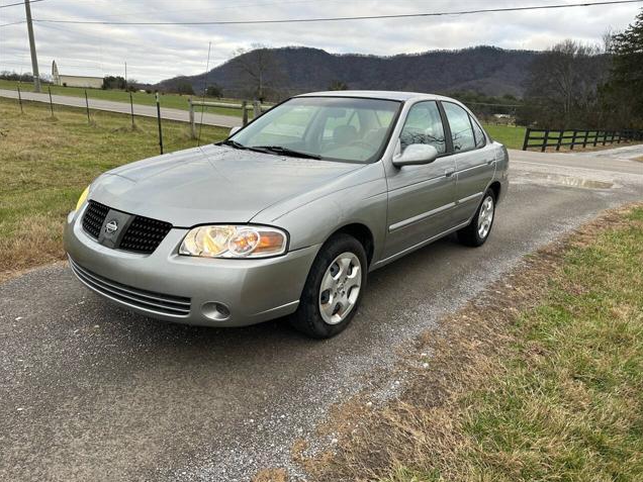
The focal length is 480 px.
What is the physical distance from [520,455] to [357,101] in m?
2.96

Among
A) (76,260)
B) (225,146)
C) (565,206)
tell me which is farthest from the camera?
(565,206)

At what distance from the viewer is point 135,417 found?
2368 millimetres

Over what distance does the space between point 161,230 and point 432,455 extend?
1.76 metres

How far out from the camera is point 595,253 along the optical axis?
5156 mm

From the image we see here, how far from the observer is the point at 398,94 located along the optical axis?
4.22 m

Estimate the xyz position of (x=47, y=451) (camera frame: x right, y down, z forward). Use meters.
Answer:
(-1.22, 0.94, 2.13)

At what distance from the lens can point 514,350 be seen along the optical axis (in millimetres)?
3085

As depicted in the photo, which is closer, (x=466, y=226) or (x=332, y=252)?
(x=332, y=252)

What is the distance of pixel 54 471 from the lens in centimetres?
203

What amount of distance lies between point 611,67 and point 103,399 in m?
62.9

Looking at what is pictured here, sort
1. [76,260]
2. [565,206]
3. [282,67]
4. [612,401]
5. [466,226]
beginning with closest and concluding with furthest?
1. [612,401]
2. [76,260]
3. [466,226]
4. [565,206]
5. [282,67]

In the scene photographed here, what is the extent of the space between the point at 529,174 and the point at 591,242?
7251 mm

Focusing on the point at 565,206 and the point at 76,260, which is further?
the point at 565,206

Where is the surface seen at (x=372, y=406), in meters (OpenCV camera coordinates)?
(0.27, 0.88, 2.53)

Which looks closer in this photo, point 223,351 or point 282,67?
point 223,351

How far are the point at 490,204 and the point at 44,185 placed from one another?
647 cm

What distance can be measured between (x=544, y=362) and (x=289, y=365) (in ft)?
5.06

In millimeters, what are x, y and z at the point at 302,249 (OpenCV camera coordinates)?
(-105, 45, 2693)

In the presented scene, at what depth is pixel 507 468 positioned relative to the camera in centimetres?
207

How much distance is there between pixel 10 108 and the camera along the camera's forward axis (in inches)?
914

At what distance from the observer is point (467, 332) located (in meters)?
3.35

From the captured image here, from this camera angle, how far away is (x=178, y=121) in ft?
70.8
